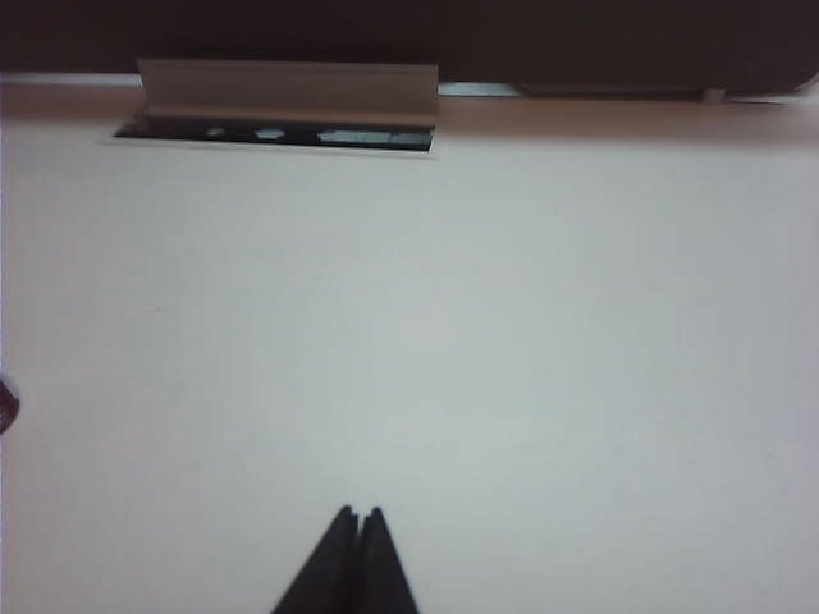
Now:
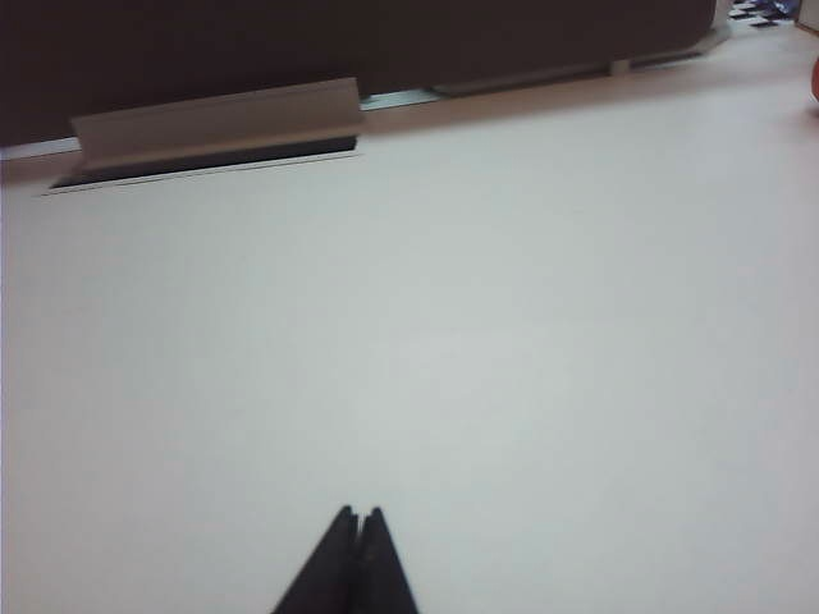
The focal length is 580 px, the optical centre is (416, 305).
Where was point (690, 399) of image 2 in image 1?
[751, 546]
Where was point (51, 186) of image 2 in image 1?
[114, 133]
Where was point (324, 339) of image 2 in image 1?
[397, 396]
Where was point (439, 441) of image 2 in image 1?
[508, 547]
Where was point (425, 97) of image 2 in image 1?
[505, 91]
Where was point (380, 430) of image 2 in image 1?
[452, 521]
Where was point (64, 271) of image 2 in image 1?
[134, 253]
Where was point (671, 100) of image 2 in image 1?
[763, 150]
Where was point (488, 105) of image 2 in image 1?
[570, 116]
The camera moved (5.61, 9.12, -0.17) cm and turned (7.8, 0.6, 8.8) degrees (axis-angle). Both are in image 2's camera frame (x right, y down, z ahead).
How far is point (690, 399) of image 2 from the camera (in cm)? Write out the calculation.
In image 1: (751, 546)
Lens distortion: small
With the camera's turn undone = (751, 546) rotated by (-7.8, -0.6, -8.8) degrees = (805, 584)
Disparity in y = 584 - 399 = 185 px
Pixels from centre = 584 - 305 = 279 px
Depth = (focal length · move down - pixels from centre · move ahead) / disparity = (580 · 9.12 - 279 · (-0.17)) / 185 = (5289.6 - (-47.43)) / 185 = 5337.03 / 185 = 28.8 cm
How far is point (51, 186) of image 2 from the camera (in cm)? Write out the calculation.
In image 1: (114, 133)
Lens distortion: small
With the camera's turn undone = (114, 133) rotated by (-7.8, -0.6, -8.8) degrees = (98, 262)
Disparity in y = 262 - 186 = 76 px
Pixels from centre = 262 - 305 = -43 px
Depth = (focal length · move down - pixels from centre · move ahead) / disparity = (580 · 9.12 - (-43) · (-0.17)) / 76 = (5289.6 - 7.31) / 76 = 5282.29 / 76 = 69.5 cm
